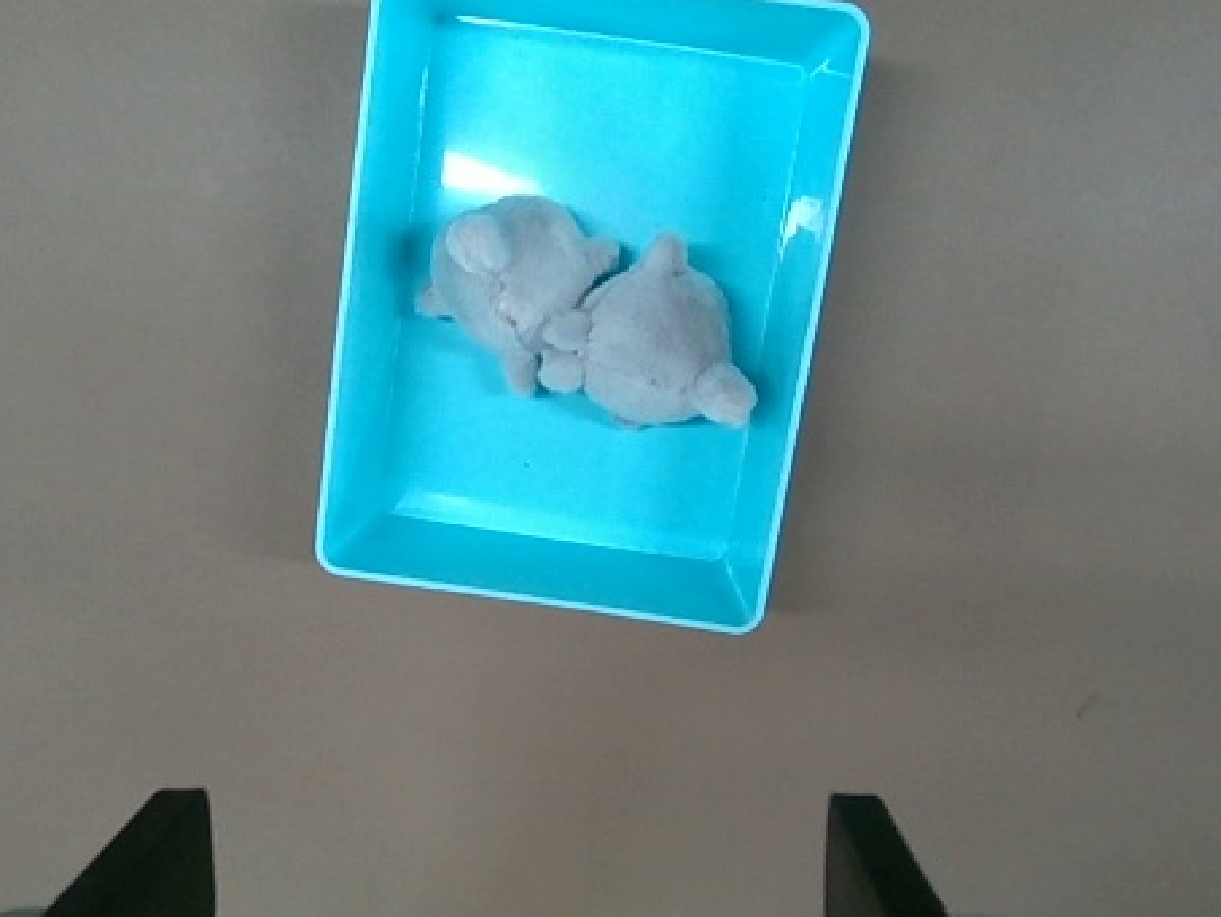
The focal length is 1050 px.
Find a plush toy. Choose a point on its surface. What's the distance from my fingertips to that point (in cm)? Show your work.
Where the fingertips would meet: at (518, 854), depth ≈ 16.4 cm
Plush toy: at (512, 262), depth ≈ 55.1 cm
Ahead = object depth − fingertip depth = 55.1 − 16.4 = 38.7 cm
Right of the fingertips ≈ -2.8 cm
Down from the fingertips ≈ -16.7 cm
Straight-line distance = √(ahead² + right² + down²) = √(38.7² + (-2.8)² + (-16.7)²) = 42.2 cm
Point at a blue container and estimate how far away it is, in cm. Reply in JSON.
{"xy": [657, 106], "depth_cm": 60.5}
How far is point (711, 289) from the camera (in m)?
0.572
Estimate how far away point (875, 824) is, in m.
0.140
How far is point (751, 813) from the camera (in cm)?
68.8
